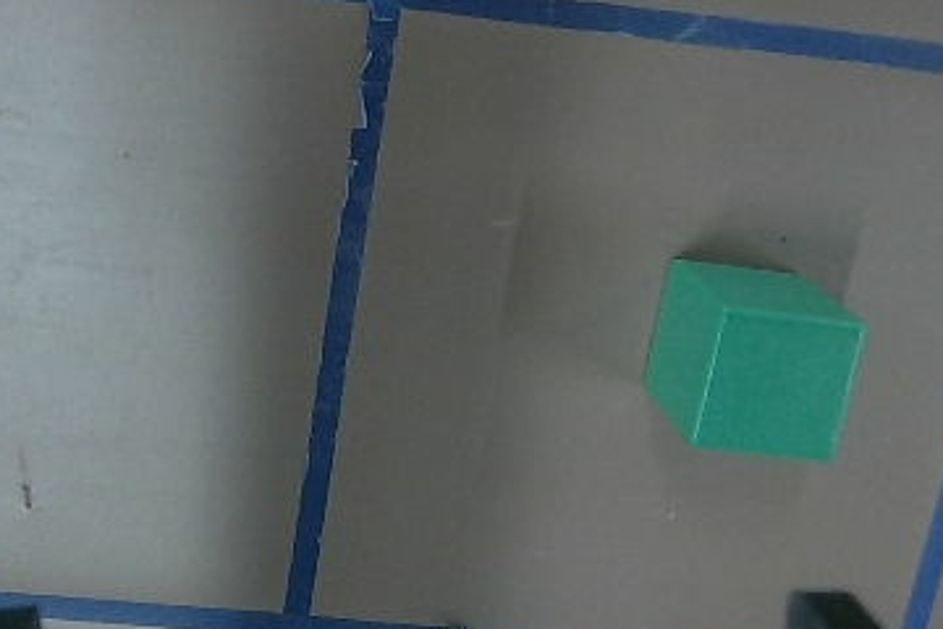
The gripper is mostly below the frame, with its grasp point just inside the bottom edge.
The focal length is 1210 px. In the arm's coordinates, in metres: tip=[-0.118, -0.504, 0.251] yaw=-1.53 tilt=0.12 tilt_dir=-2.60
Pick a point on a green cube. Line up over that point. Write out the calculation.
Green cube: at (750, 357)
Spot straight below the gripper: (306, 193)
Gap right in the picture ≈ 0.137 m
Gap up in the picture ≈ -0.047 m
Picture right, in the arm's axes = (cos(yaw), sin(yaw)) = (cos(-1.53), sin(-1.53)) = (0.041, -0.999)
Picture up, in the arm's axes = (-sin(yaw), cos(yaw)) = (0.999, 0.041)
Move = gap right × picture right + gap up × picture up = 0.137 × (0.041, -0.999) + (-0.047) × (0.999, 0.041) = (-0.041, -0.139) m
New position = tip + move = (-0.118, -0.504) + (-0.041, -0.139) = (-0.159, -0.643) m
Distance to move = √((-0.041)² + (-0.139)²) = 0.145 m
Lined up already (within 0.02 m)? 0.145 ≥ 0.02, so no
